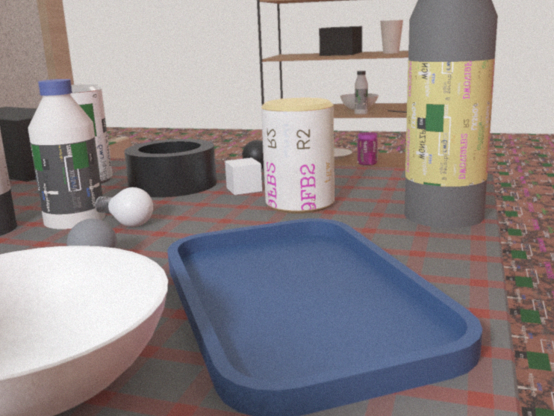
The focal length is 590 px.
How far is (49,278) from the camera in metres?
0.39

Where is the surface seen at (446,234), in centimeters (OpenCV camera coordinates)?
(15.2, 2.4, 53.1)

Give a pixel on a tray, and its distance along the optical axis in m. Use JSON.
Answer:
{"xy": [315, 318], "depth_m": 0.383}

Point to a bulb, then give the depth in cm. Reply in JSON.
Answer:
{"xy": [127, 206], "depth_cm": 56.3}

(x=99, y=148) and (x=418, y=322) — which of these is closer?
(x=418, y=322)

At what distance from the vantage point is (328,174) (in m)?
0.60

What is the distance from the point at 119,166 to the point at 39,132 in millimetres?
284

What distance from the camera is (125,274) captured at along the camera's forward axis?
0.38 m

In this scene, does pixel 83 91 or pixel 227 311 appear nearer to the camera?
pixel 227 311

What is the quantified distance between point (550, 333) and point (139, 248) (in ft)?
4.96

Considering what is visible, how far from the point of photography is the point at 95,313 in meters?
0.38

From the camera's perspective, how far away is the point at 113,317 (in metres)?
0.37

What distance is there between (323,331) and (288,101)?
1.007ft

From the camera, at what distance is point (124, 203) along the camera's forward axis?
56.4 cm

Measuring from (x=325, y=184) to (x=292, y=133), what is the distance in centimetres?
6.5

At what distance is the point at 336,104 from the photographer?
222.3cm

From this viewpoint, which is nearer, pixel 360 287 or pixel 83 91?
pixel 360 287

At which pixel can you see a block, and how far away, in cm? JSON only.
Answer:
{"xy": [243, 176], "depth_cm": 67.8}

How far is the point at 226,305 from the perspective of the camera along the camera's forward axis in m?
0.41

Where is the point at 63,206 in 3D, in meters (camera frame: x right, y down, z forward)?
(-0.210, -0.001, 0.581)
